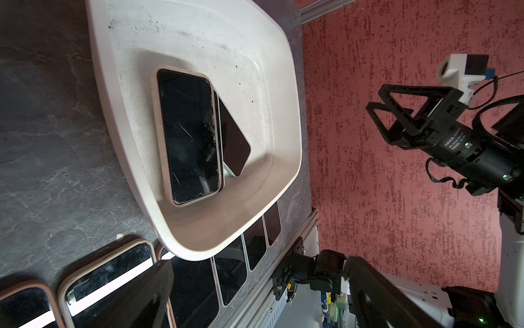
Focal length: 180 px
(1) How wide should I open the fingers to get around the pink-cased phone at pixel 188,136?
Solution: 8.4cm.
